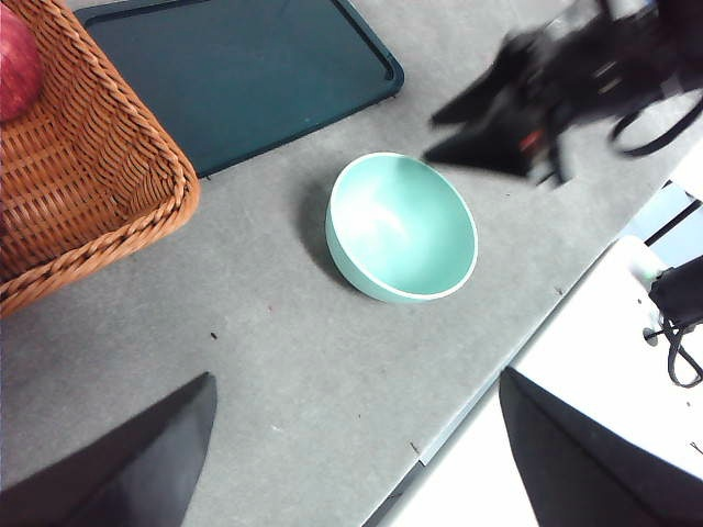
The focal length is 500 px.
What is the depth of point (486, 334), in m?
0.42
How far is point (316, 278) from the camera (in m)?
0.38
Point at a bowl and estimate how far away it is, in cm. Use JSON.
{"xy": [401, 225], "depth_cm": 42.7}
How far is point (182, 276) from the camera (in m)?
0.34
